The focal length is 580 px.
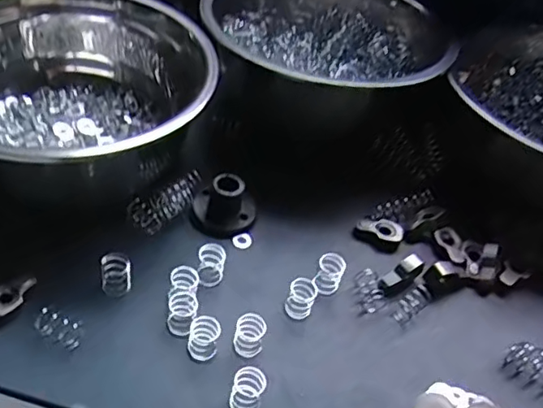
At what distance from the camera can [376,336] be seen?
335mm

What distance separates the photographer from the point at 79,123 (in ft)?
1.301

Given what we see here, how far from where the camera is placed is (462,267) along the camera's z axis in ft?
1.226

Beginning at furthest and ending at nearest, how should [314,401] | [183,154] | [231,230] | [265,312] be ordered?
1. [183,154]
2. [231,230]
3. [265,312]
4. [314,401]

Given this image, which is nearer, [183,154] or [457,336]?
[457,336]

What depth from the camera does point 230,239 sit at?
0.364m

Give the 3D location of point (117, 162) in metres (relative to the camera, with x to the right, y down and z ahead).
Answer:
(-0.094, -0.025, 0.348)

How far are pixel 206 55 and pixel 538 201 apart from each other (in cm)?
24.2

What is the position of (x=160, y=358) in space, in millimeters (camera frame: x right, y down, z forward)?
(-59, 81, 301)

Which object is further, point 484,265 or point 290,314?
point 484,265

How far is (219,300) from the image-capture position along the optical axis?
0.330m

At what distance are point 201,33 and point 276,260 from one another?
0.158 meters

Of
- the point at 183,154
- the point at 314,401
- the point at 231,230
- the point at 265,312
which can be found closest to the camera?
the point at 314,401

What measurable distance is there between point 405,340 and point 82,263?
0.195 m

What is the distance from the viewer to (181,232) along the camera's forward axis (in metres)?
0.361

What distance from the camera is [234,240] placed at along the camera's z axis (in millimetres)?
365

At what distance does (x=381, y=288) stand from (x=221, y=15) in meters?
0.225

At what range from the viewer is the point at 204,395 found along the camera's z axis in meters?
0.291

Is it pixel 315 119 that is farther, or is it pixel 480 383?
pixel 315 119

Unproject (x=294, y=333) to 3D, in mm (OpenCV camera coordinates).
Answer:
(13, 73, 326)

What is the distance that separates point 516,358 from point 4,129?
1.152 ft

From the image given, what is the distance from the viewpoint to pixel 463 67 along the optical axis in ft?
1.557

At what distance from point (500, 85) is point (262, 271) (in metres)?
0.261
